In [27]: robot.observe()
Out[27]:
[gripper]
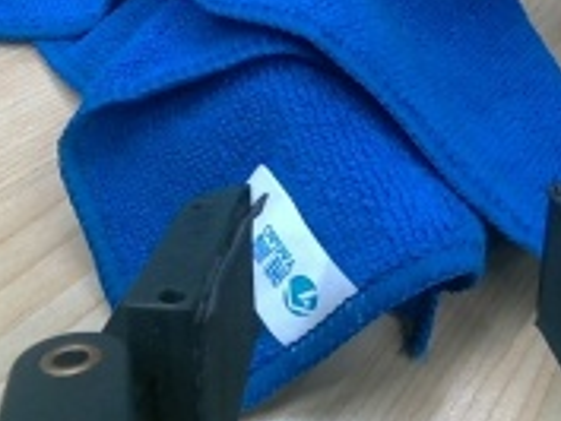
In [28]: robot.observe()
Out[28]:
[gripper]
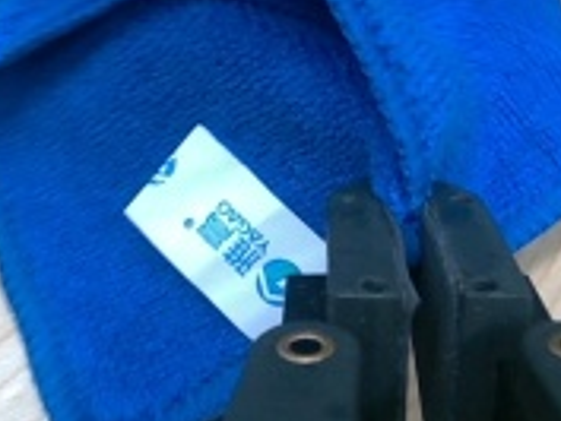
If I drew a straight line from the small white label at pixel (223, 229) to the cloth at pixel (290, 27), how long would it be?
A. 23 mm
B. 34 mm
B. 34 mm

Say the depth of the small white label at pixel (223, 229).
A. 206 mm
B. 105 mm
B. 105 mm

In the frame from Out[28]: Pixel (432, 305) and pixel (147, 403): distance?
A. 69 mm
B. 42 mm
B. 42 mm

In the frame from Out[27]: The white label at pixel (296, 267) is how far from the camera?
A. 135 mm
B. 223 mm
A. 135 mm

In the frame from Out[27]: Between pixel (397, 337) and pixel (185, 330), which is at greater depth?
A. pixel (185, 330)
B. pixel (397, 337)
B. pixel (397, 337)

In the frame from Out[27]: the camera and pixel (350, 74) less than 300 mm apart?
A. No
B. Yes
B. Yes

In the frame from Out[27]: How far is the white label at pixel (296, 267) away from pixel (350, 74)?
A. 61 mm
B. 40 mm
B. 40 mm

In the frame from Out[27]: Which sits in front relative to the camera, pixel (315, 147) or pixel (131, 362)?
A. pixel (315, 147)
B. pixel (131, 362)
B. pixel (131, 362)

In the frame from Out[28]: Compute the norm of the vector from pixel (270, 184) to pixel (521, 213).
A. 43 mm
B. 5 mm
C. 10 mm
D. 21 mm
A. 43 mm

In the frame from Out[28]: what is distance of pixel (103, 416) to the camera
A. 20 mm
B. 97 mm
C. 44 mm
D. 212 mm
B. 97 mm

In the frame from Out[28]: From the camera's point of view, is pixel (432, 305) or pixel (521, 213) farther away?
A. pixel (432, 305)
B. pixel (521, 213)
B. pixel (521, 213)

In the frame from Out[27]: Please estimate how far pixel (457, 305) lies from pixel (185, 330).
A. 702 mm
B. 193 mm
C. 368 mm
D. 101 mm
D. 101 mm

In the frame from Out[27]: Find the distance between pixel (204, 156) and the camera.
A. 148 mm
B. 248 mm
A. 148 mm

